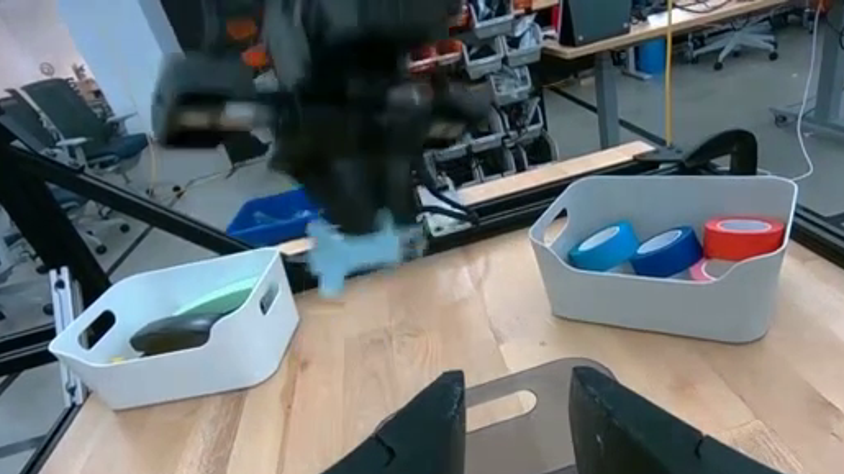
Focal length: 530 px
Operator: Width across the pale tape bin at column 718, row 310, please.
A: 18cm
B: 26cm
C: 9cm
D: 13cm
Robot: A
Operator: In this picture, how far from the camera is the blue tape roll at column 671, row 251?
A: 46cm
B: 32cm
C: 16cm
D: 23cm
Robot: A
Operator: Could you estimate how far the red roll at column 741, row 238 is from the camera?
A: 17cm
B: 43cm
C: 10cm
D: 27cm
Robot: B
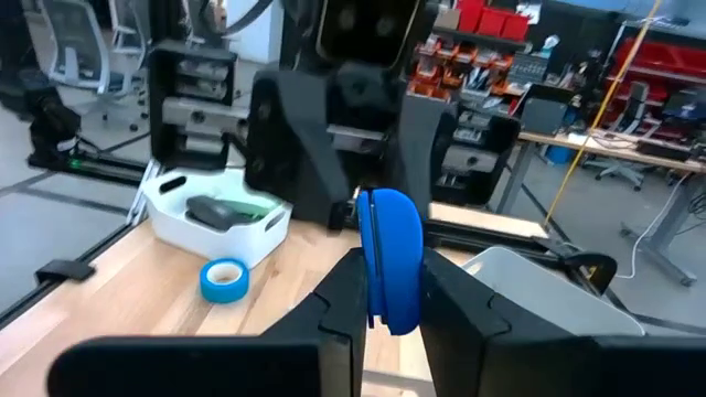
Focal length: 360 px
Operator: Width across the blue tape at column 224, row 276, please.
A: 13cm
B: 6cm
Robot: B
Operator: In this picture, how far from the camera is the blue tape at column 224, row 276?
A: 80cm
B: 137cm
C: 47cm
D: 28cm
Robot: C
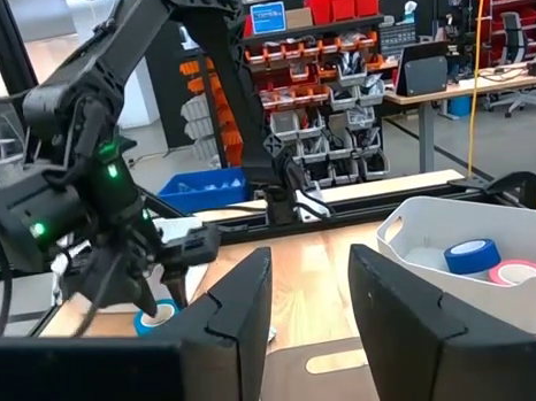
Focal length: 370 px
Operator: Width across the blue tape roll at column 472, row 256, please.
A: 7cm
B: 4cm
C: 2cm
Robot: B
Operator: In this picture, how far from the camera is the pale tape bin at column 530, row 233?
A: 45cm
B: 75cm
Robot: A
